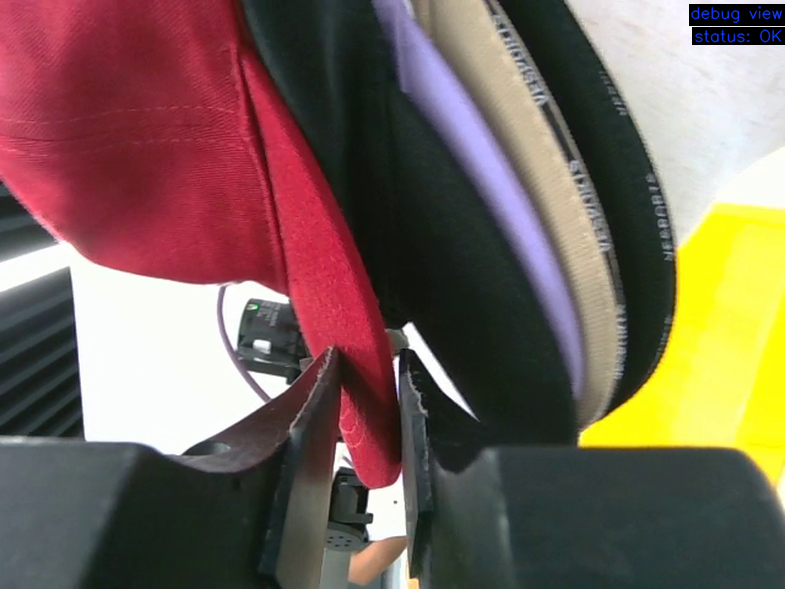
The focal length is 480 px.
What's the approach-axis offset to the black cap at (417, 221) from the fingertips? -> 1.2 centimeters
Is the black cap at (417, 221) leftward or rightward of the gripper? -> Right
